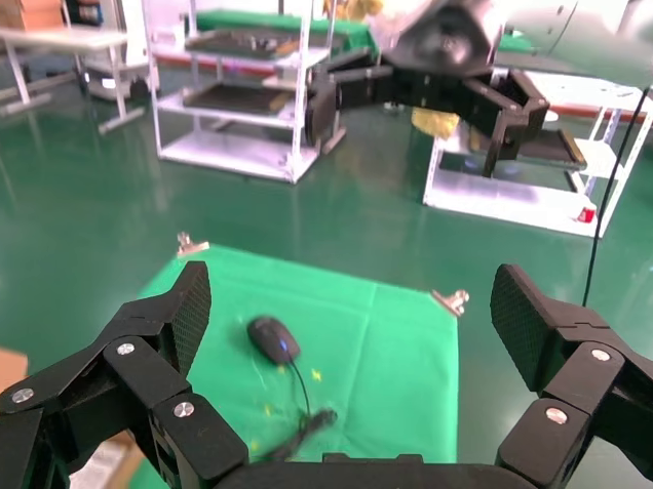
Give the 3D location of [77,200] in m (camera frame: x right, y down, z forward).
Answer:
(-1.426, -0.252, 2.548)

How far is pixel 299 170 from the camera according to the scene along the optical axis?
9.700 feet

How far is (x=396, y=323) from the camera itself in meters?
0.806

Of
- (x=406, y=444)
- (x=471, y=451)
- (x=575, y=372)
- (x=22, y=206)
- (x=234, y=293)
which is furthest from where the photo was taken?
(x=22, y=206)

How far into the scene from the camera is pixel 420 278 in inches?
85.13

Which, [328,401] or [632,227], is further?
[632,227]

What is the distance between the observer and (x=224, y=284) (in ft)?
2.817

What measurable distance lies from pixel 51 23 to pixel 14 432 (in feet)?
13.335

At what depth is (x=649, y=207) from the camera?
285.2 cm

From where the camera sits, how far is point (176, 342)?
0.392ft

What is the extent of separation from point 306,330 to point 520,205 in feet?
7.818

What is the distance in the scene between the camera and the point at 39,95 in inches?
155.11

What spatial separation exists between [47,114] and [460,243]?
3364 millimetres

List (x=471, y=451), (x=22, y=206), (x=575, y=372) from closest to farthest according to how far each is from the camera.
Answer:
(x=575, y=372)
(x=471, y=451)
(x=22, y=206)

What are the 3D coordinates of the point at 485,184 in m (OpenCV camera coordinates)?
(1.056, -0.402, 2.973)

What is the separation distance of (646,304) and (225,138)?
279.6 centimetres

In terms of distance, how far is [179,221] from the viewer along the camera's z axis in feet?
7.995

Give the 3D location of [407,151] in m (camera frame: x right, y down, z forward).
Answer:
(0.619, -0.717, 3.443)

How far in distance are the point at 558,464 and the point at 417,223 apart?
2554mm

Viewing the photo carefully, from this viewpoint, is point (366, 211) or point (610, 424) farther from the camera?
point (366, 211)

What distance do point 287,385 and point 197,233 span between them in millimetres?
1819

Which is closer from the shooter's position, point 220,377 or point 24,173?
point 220,377

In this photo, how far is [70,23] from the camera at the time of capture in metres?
3.374
